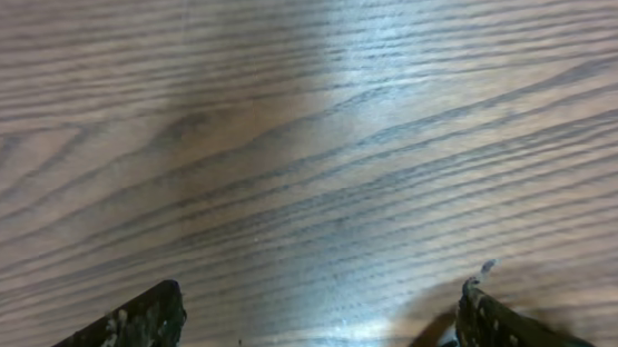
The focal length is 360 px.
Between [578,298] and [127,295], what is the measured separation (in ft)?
0.779

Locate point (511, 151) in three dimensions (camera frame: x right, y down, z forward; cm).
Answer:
(9.6, -1.0, 16.7)

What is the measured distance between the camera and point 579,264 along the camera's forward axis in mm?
182

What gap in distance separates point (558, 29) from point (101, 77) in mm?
200

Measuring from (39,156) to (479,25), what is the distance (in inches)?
8.03

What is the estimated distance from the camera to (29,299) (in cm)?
18.6

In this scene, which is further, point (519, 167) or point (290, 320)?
point (290, 320)

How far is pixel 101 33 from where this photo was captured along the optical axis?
6.09 inches

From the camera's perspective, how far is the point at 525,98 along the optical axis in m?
0.161

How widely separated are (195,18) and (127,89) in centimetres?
4.3

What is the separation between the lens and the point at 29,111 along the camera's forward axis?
16.3 centimetres

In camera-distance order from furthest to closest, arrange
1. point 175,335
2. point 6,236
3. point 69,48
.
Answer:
point 6,236 > point 69,48 > point 175,335

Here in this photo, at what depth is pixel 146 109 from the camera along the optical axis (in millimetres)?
162

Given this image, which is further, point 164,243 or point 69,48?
point 164,243

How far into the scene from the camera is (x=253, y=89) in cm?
16.0

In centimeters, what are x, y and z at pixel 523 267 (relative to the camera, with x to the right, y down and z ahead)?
(11.2, 4.9, 18.2)

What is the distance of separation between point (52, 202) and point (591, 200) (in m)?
0.261

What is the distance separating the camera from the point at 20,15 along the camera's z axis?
0.502 feet

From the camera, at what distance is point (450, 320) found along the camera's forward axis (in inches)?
7.47

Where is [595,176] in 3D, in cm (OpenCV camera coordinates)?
(14.0, 0.1, 17.0)

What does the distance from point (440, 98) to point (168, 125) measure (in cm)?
12.2

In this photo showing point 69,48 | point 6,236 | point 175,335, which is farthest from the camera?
point 6,236

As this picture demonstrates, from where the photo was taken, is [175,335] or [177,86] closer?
[175,335]
